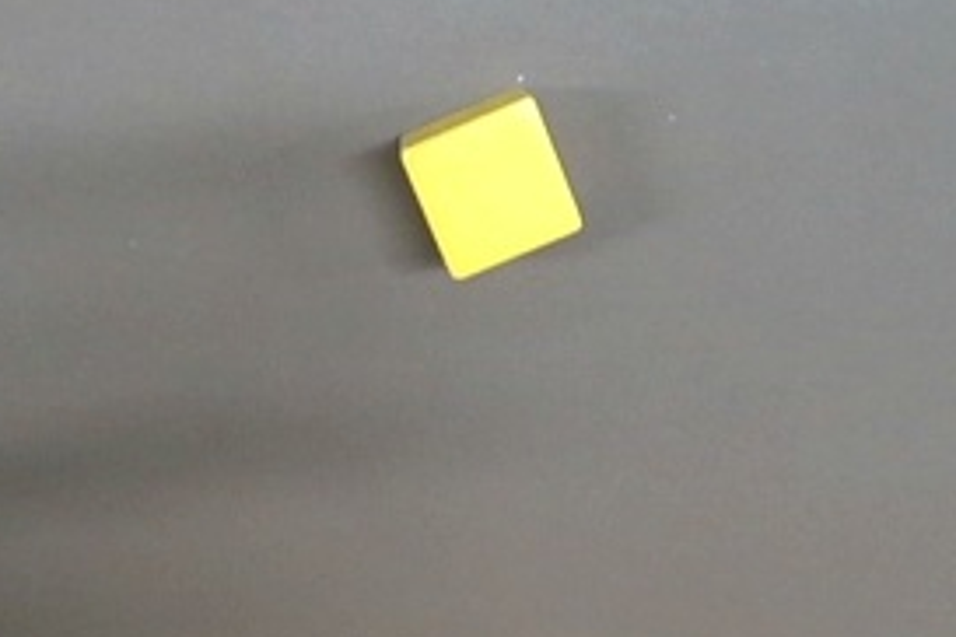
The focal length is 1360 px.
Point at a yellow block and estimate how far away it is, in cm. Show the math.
Position in the image: (488, 180)
Edges: (462, 114), (520, 253)
Size in the image = sqrt((520 - 462)**2 + (253 - 114)**2) = 151 px
Physical size ~ 5.2 cm
Depth = focal length * physical size / size in the image = 1360 * 5.2 / 151 = 46.8 cm
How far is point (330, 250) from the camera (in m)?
0.520
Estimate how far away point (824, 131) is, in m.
0.508
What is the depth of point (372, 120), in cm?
50.5
